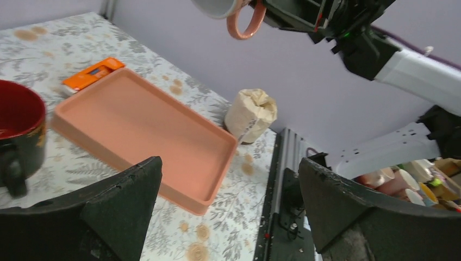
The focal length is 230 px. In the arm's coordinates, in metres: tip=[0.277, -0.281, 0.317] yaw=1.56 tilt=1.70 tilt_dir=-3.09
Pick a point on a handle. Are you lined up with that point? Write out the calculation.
Handle: pixel (12, 171)
Going straight down, the gripper lands: below the picture
Offset right in the picture: about -0.173 m
Offset up in the picture: about 0.071 m
Picture right, in the arm's axes = (cos(yaw), sin(yaw)) = (cos(1.56), sin(1.56)) = (0.011, 1.000)
Picture up, in the arm's axes = (-sin(yaw), cos(yaw)) = (-1.000, 0.011)
Move = offset right * picture right + offset up * picture up = -0.173 * (0.011, 1.000) + 0.071 * (-1.000, 0.011) = (-0.073, -0.172) m
New position = tip + move = (0.277, -0.281) + (-0.073, -0.172) = (0.204, -0.453) m
Distance to move = sqrt((-0.073)^2 + (-0.172)^2) = 0.187 m
Lined up (within 0.02 m)? 0.187 >= 0.02, so no
